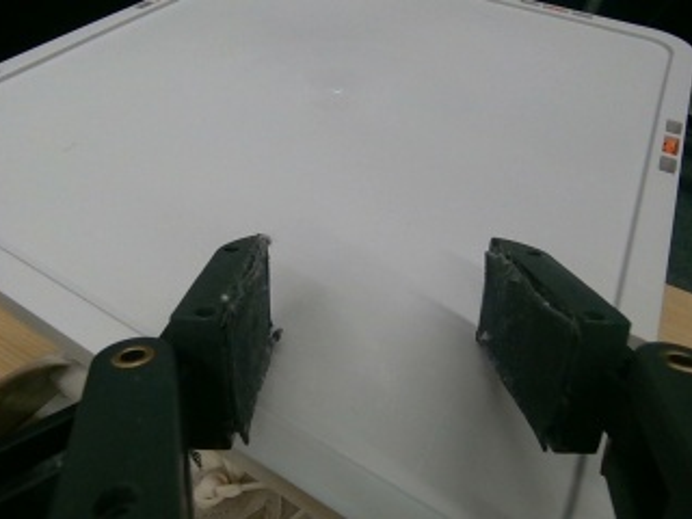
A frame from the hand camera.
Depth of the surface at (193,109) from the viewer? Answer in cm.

17.4cm

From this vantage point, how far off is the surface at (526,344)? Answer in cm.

8.0cm

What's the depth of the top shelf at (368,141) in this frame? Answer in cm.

16.5cm

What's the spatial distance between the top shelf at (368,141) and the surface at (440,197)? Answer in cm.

3.6cm

